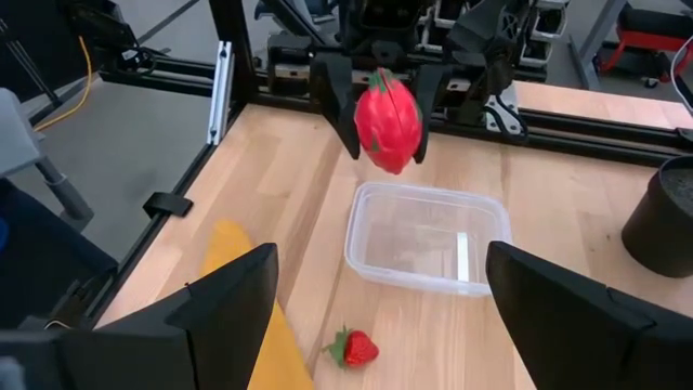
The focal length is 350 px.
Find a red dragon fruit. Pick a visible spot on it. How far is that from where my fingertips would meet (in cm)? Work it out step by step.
Where the fingertips would meet: at (381, 257), depth: about 10.9 cm
Red dragon fruit: at (387, 122), depth: about 23.2 cm
Ahead = object depth - fingertip depth = 23.2 - 10.9 = 12.3 cm
Right of the fingertips: about 1.6 cm
Down from the fingertips: about -6.8 cm
Distance = sqrt(ahead^2 + right^2 + down^2) = sqrt(12.3^2 + 1.6^2 + (-6.8)^2) = 14.1 cm
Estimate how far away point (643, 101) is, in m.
0.608
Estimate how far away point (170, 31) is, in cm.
255.5
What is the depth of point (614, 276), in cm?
39.7
